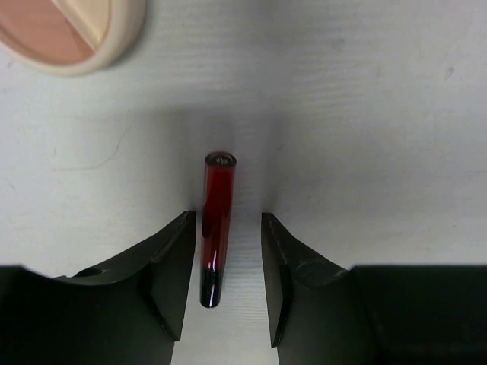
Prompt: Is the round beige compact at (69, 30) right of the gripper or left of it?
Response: Left.

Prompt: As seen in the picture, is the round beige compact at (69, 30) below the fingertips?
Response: No.

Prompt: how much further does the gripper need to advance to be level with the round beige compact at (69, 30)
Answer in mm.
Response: Approx. 10 millimetres.

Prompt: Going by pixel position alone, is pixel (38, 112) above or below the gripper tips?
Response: Above.

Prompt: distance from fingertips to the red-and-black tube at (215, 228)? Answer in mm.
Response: Approx. 9 millimetres.

